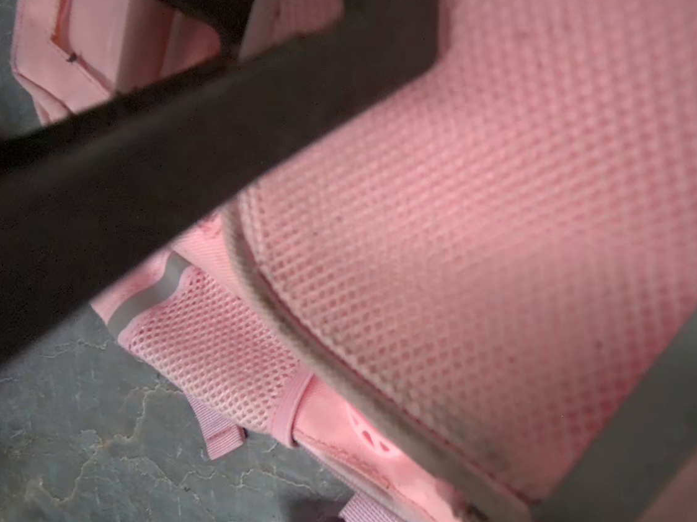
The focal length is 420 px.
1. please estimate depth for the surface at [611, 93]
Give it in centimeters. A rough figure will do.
5
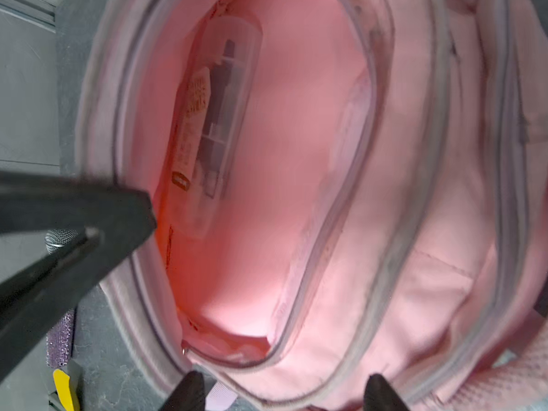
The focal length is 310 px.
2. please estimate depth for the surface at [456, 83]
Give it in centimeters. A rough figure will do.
11
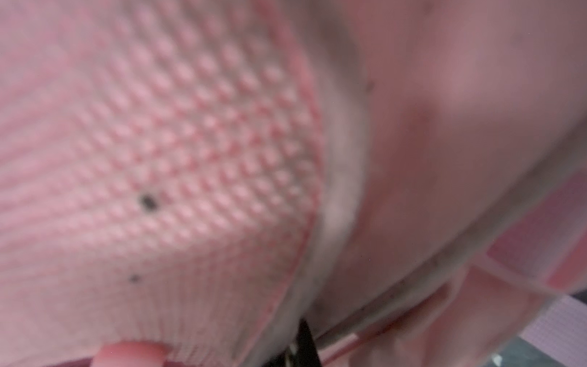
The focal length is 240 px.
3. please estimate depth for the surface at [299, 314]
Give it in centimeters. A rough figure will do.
8
